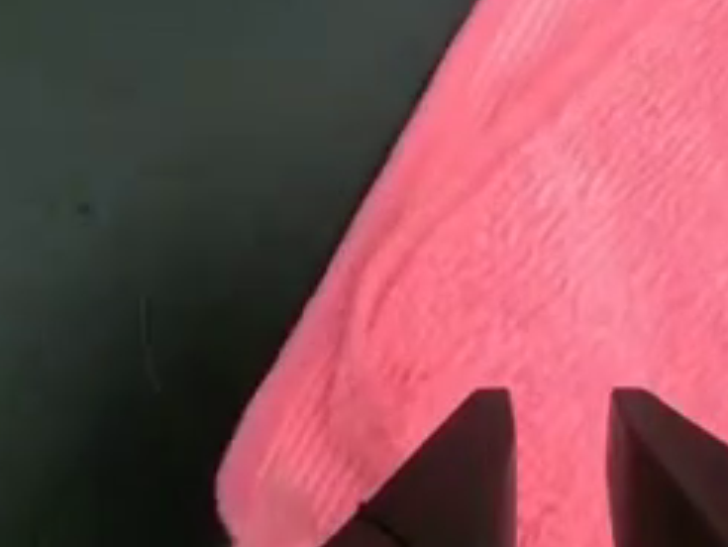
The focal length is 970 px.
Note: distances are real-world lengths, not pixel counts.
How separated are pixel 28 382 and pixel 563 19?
9.1 centimetres

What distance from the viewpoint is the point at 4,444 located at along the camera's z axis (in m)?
0.128

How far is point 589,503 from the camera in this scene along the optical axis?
136 mm

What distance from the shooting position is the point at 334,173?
0.452 ft

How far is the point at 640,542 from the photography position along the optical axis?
0.088 metres

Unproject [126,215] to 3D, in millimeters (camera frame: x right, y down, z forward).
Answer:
(-31, -8, 133)

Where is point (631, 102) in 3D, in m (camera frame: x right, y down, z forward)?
(0.041, -0.026, 0.144)

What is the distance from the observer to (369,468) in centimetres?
13.2

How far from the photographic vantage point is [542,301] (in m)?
0.138

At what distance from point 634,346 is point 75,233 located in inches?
3.14

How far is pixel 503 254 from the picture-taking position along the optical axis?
0.139m

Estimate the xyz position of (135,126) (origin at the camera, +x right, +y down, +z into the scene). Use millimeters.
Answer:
(-30, -20, 133)

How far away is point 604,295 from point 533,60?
0.037 metres

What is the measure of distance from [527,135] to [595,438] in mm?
46

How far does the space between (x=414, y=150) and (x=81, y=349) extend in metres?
0.052

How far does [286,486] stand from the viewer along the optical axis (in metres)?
0.131

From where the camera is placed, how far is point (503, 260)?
13.8cm
